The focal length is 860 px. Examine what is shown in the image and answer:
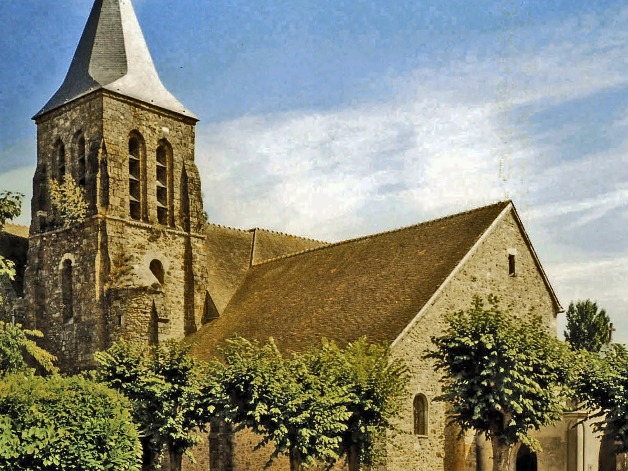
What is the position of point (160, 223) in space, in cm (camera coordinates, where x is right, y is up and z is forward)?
(-661, 52, 3713)

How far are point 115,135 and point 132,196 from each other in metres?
2.65

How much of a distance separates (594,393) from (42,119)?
26.3 metres

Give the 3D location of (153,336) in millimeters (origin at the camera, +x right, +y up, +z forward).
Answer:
(-6313, -3970, 33885)

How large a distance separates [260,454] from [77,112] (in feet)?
56.9

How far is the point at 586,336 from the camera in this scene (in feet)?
194

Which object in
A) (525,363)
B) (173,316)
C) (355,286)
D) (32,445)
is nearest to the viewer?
(32,445)

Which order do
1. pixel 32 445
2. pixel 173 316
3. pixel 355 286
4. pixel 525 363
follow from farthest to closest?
1. pixel 173 316
2. pixel 355 286
3. pixel 525 363
4. pixel 32 445

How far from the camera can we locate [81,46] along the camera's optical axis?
3871 centimetres

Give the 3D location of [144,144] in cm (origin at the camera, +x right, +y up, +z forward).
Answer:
(-731, 390, 3721)

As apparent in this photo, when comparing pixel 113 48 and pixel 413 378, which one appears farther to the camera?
pixel 113 48

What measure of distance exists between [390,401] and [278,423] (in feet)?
10.5

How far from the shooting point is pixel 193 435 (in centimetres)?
2595

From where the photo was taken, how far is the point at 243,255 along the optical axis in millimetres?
39907

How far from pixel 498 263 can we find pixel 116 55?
19167 millimetres

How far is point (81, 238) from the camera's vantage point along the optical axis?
116 feet

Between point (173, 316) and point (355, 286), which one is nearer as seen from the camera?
point (355, 286)

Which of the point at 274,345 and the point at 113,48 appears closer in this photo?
the point at 274,345

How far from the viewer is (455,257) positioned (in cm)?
2831

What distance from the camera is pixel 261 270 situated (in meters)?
37.9

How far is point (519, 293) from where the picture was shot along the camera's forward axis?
30.2m

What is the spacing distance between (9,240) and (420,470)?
22.9m

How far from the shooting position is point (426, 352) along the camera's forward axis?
1012 inches
